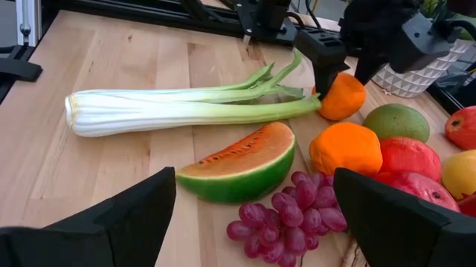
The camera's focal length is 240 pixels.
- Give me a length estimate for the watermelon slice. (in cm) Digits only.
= 11.1
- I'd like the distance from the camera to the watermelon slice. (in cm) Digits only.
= 21.9
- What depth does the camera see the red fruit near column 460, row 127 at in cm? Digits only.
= 39.6
